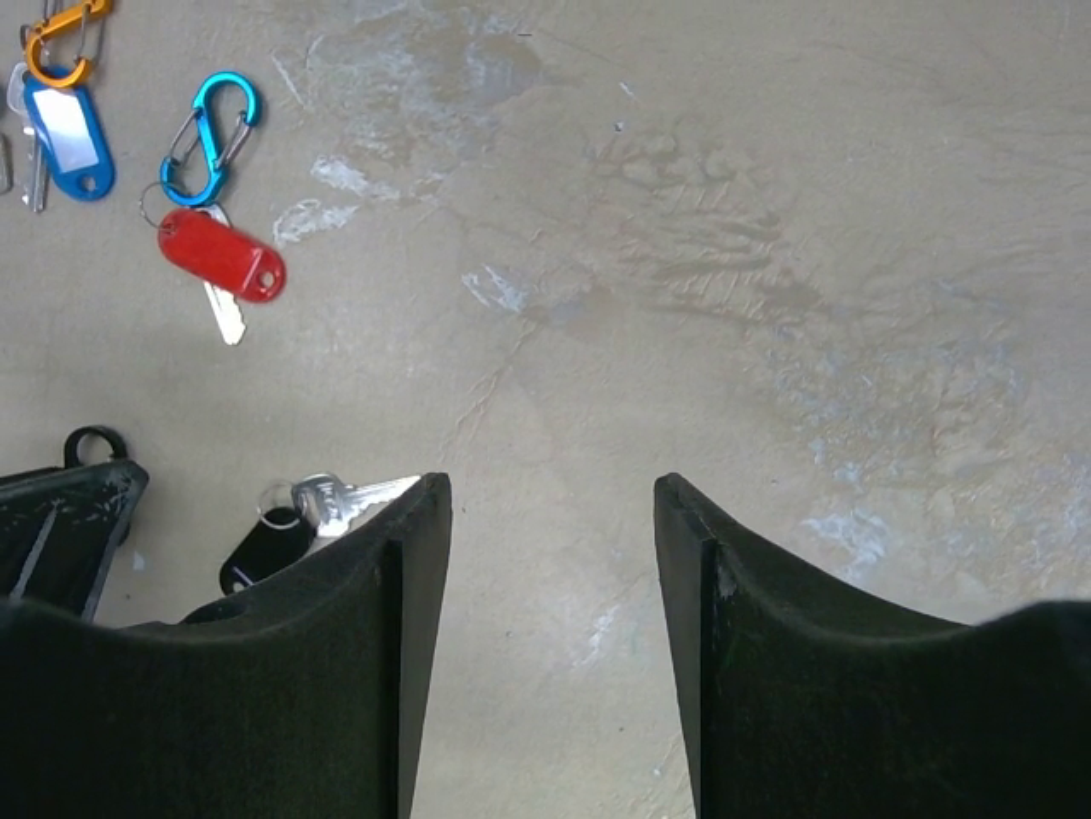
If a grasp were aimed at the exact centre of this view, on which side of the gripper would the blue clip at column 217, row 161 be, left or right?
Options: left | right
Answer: left
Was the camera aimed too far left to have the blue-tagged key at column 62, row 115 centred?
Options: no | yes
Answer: no
